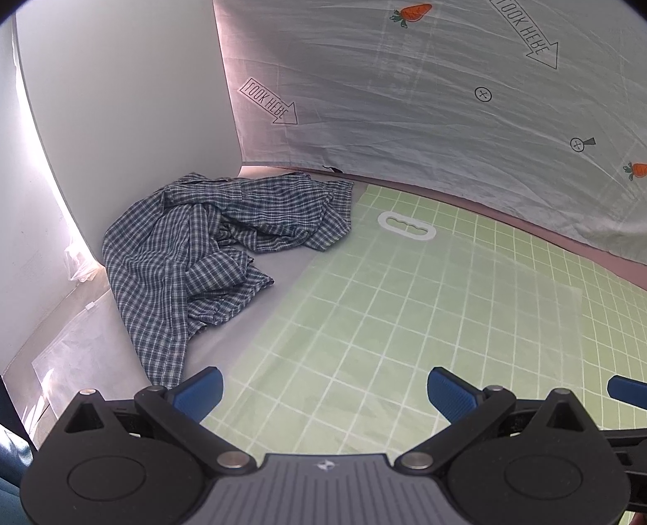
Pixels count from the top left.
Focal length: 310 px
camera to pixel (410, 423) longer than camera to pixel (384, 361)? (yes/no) No.
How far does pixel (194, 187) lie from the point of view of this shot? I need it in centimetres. 47.1
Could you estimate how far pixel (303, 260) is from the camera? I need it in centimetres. 43.4
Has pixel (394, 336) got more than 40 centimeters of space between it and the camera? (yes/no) No.
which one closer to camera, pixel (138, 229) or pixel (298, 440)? pixel (298, 440)
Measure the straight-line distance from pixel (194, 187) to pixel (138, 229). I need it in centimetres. 11.6
